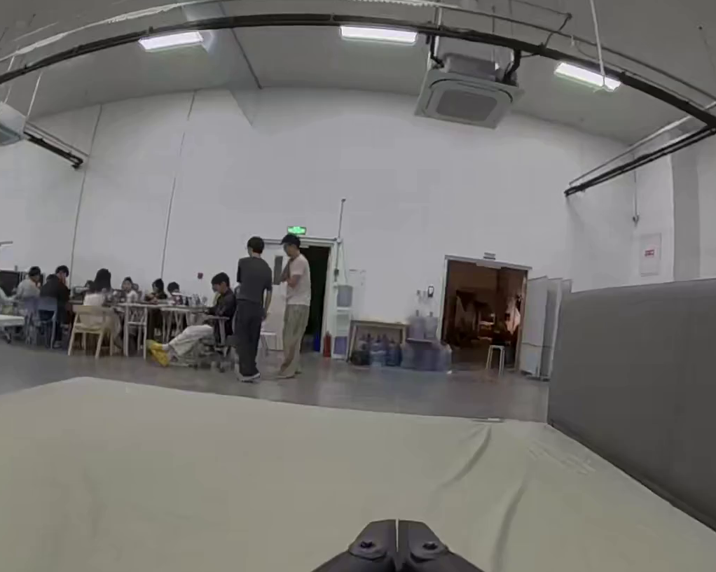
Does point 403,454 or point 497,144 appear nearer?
point 403,454

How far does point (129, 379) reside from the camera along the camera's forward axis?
369.2cm

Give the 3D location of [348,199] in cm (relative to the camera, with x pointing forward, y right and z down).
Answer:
(741.0, -19.0, -163.5)

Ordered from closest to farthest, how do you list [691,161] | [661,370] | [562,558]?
[562,558]
[661,370]
[691,161]

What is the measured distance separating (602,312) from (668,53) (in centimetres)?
605.6

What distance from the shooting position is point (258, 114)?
7.592m

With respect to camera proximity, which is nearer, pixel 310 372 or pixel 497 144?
pixel 310 372

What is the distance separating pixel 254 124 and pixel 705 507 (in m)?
8.470

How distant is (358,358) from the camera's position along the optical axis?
6602 millimetres

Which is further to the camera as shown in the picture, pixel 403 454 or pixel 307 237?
pixel 307 237

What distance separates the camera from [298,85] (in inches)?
298.02

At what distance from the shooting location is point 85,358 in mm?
4615

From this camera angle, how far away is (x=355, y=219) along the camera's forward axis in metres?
7.376

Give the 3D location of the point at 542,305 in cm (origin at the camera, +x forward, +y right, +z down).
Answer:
(630.2, 313.4, 26.7)

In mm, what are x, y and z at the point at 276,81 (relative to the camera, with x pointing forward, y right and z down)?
(7414, -1688, -4171)

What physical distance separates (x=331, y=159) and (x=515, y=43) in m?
4.588

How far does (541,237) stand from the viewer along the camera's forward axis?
7242 mm

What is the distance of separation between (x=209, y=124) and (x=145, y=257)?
9.779 ft

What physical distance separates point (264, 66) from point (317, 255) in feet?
12.689

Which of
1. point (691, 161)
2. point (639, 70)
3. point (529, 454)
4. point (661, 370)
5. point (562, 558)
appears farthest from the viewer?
point (691, 161)

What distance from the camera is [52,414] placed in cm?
93.2

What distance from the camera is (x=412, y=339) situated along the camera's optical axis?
6.742 meters

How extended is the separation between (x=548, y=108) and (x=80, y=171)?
1008.1 cm
